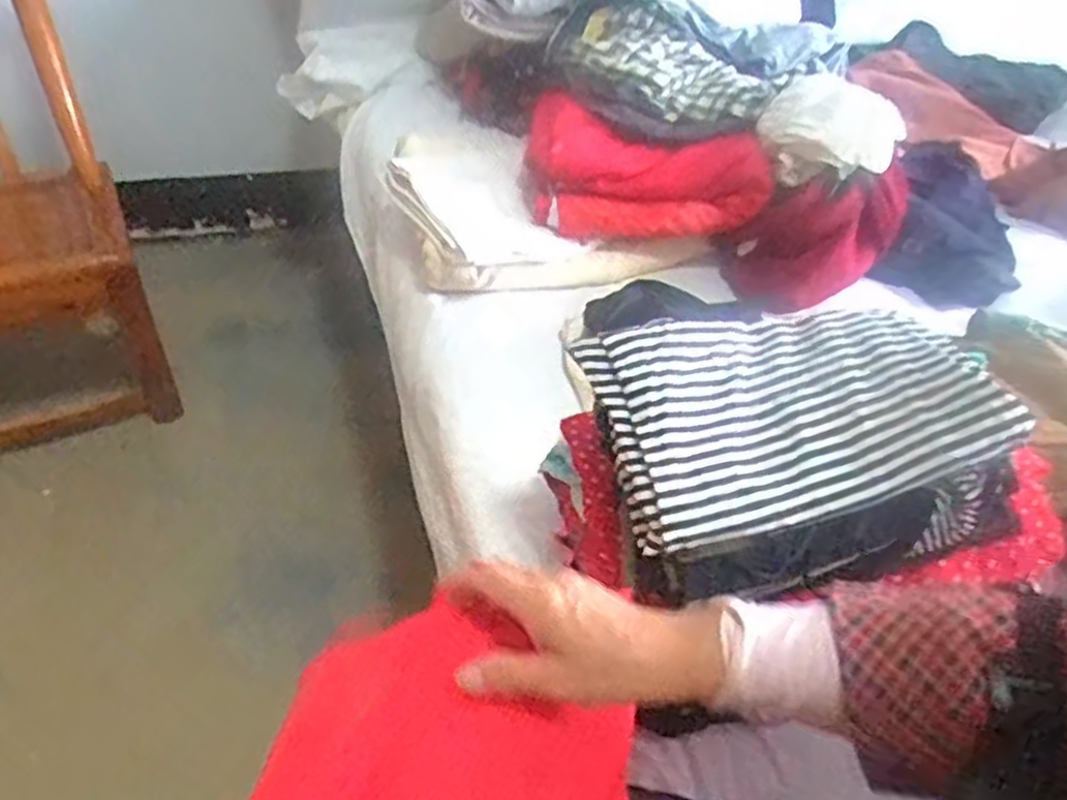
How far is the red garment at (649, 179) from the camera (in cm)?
97.3
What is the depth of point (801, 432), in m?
0.487
